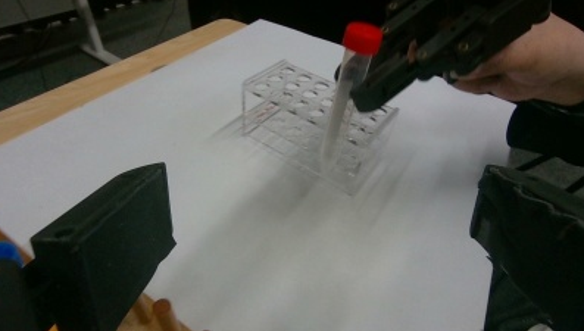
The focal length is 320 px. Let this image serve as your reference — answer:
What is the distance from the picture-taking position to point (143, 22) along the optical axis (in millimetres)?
2029

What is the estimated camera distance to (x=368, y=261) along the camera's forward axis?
0.946ft

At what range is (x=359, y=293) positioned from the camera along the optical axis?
26.6cm

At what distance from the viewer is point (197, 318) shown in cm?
24.1

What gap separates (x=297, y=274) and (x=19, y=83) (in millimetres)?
1797

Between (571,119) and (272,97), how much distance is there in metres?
0.283

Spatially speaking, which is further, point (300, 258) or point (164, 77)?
point (164, 77)

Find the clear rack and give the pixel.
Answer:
(318,124)

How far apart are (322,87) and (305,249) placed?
0.607 feet

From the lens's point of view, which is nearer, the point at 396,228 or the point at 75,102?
the point at 396,228

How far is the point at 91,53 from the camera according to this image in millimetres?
1638

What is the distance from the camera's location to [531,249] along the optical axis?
0.069 m

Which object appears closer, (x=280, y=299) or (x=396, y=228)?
(x=280, y=299)

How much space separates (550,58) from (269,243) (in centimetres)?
25.5

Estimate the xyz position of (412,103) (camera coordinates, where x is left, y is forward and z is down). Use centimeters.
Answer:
(-18.2, 48.2, -9.3)

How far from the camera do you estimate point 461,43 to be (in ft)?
0.602

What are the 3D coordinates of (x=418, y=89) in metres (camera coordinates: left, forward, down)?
(-0.204, 0.514, -0.123)

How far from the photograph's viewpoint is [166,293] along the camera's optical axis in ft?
0.829
